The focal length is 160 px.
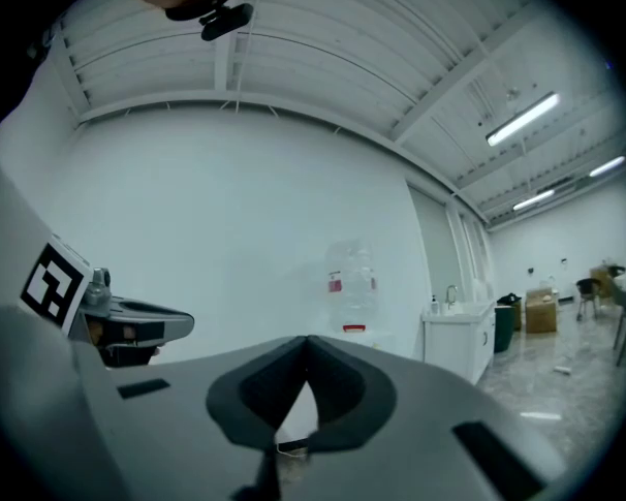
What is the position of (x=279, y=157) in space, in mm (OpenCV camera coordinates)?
(-249, -699, 1065)

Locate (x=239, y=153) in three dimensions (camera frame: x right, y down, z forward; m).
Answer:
(-0.523, -0.697, 0.956)

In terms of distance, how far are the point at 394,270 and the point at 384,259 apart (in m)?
0.12

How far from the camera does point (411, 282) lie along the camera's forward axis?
1.21m

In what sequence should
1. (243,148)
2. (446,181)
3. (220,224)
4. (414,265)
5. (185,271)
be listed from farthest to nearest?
(446,181) → (414,265) → (243,148) → (220,224) → (185,271)

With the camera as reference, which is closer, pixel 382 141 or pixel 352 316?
pixel 352 316

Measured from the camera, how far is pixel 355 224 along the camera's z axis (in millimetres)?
1139

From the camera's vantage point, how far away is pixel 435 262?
5.686 ft

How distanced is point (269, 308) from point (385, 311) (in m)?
0.81

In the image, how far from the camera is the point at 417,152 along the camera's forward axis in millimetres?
1768

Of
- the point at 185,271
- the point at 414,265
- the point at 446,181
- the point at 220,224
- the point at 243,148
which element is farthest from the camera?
the point at 446,181

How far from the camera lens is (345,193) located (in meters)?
1.19

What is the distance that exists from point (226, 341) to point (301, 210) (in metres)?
0.87

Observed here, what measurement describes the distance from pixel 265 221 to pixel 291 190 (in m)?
0.30

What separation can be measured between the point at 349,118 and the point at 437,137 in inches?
49.13

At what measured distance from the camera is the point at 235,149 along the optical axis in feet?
3.13

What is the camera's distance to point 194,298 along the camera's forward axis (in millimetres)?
648

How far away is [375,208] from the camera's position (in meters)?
1.28

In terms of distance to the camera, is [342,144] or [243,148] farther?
[342,144]

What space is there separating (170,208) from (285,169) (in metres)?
0.79

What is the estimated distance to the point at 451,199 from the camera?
7.612 ft

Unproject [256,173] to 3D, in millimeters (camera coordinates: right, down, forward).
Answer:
(-377, -525, 962)
